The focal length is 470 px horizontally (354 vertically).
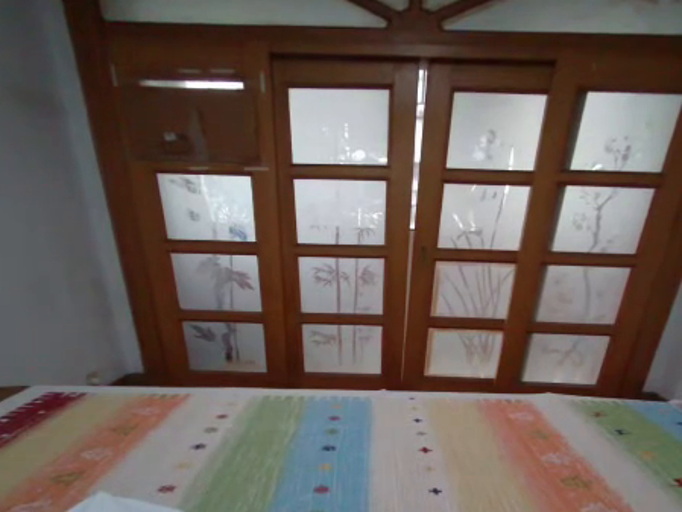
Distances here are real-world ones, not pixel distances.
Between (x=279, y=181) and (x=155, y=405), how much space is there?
1.643 meters

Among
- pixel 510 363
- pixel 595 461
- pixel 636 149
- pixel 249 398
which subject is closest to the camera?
pixel 595 461

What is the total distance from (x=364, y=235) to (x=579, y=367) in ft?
4.749

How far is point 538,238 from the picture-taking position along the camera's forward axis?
2.260 metres

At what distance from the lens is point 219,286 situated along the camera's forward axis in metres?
2.470

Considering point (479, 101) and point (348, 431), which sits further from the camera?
point (479, 101)

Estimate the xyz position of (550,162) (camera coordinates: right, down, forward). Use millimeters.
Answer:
(896, -504, 2191)

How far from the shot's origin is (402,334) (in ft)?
7.818

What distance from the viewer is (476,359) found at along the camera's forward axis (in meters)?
2.434

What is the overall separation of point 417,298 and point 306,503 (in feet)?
6.281

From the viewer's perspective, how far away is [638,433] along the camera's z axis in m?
0.696

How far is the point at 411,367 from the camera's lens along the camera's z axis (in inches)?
97.43

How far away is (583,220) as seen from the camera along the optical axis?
220.5 cm

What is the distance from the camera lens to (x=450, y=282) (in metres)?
2.324

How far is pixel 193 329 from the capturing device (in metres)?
2.564

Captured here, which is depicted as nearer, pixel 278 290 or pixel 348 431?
pixel 348 431

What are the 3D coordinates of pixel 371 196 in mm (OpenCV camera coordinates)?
(143, -329, 2323)

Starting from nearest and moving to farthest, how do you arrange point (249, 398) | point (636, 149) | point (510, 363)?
point (249, 398) < point (636, 149) < point (510, 363)

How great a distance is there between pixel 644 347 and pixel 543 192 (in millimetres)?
1173

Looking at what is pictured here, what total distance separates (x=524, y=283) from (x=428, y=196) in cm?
71.2

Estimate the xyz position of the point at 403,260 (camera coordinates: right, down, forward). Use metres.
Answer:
(0.299, 0.033, 2.315)

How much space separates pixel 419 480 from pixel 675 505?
334mm

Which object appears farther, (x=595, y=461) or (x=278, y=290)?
(x=278, y=290)
